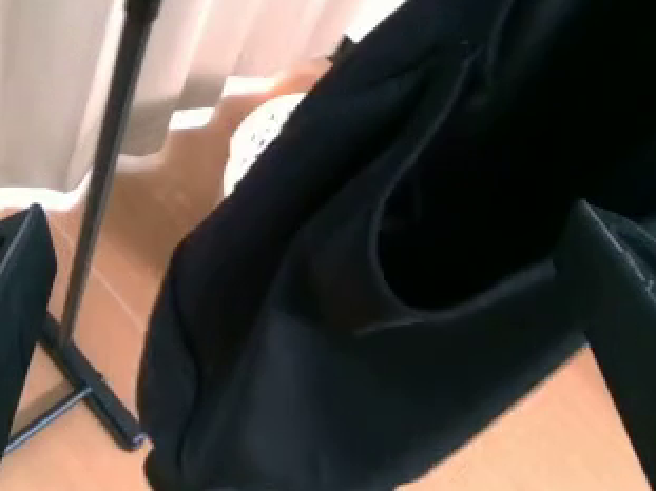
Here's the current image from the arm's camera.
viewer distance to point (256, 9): 4.0 feet
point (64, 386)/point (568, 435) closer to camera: Point (64, 386)
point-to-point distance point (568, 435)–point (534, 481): 0.5 feet
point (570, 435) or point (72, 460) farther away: Point (570, 435)
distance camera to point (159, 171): 4.4 feet
